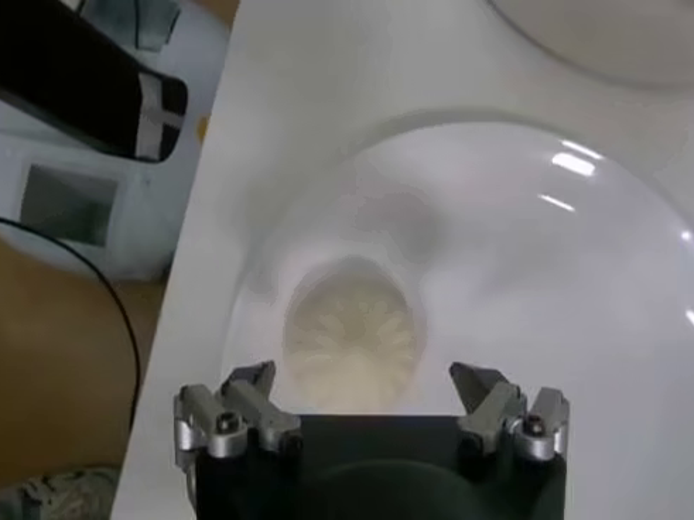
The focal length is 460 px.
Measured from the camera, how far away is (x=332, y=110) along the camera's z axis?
0.32 m

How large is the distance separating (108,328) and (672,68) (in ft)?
3.55

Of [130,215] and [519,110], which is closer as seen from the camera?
[519,110]

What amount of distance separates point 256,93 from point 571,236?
0.23 metres

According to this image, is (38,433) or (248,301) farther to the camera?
(38,433)

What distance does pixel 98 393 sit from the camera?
3.325ft

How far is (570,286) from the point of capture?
0.983 ft

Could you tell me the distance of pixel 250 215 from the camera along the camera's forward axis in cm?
31.1

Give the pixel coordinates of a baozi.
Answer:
(352, 341)

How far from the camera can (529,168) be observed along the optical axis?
29.8cm

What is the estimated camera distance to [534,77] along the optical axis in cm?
33.2

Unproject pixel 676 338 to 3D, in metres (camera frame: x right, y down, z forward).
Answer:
(0.209, 0.050, 0.293)

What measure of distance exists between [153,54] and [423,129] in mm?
789

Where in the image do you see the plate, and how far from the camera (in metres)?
(564, 283), 0.300 metres

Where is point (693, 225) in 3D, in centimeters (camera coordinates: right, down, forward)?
(23.7, -2.4, 31.7)

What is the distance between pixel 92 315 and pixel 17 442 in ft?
1.04

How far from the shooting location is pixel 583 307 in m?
0.30

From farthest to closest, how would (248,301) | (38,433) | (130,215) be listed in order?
(38,433) > (130,215) > (248,301)

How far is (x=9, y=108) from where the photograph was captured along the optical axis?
0.84 meters
